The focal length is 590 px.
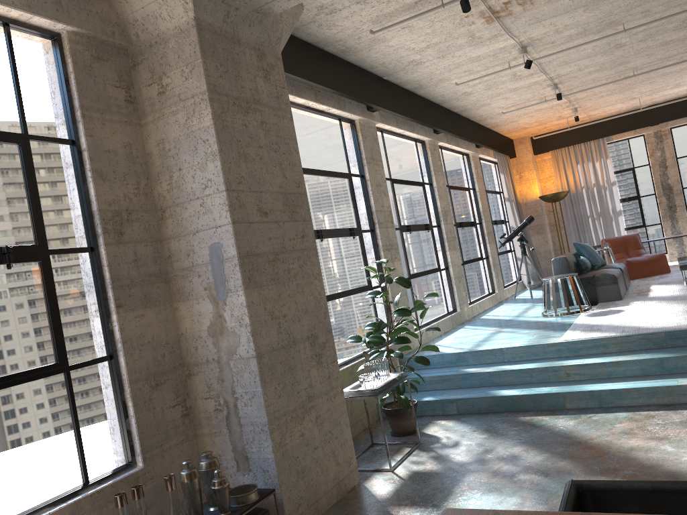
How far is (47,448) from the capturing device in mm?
2971

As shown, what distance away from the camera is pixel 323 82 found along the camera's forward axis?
18.5 feet

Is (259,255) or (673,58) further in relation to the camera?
(673,58)

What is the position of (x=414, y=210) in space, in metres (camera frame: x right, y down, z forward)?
(0.95, -0.63, 7.93)

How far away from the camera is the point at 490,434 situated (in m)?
4.76

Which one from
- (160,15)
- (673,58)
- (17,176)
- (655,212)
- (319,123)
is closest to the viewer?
(17,176)

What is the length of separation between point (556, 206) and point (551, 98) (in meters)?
4.00

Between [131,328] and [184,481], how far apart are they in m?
0.93

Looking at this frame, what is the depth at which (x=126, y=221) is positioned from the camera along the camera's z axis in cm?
356

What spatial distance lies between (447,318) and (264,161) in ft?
15.8

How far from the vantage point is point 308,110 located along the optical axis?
19.2 ft

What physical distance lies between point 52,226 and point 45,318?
1.63ft

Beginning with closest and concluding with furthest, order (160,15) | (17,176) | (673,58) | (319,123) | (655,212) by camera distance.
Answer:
(17,176), (160,15), (319,123), (673,58), (655,212)

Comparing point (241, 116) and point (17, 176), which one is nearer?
point (17, 176)

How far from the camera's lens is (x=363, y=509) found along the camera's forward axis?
3.76 metres

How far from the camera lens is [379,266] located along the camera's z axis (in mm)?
6659

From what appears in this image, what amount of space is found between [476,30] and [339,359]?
11.7ft

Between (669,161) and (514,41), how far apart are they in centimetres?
723

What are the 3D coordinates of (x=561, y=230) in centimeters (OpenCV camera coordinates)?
(483, -60, 1319)

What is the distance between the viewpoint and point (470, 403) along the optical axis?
17.8 feet

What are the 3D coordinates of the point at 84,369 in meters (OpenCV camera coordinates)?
(-1.40, 0.61, 3.22)

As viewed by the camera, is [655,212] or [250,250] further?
[655,212]

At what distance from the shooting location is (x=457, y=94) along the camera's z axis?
8419 mm
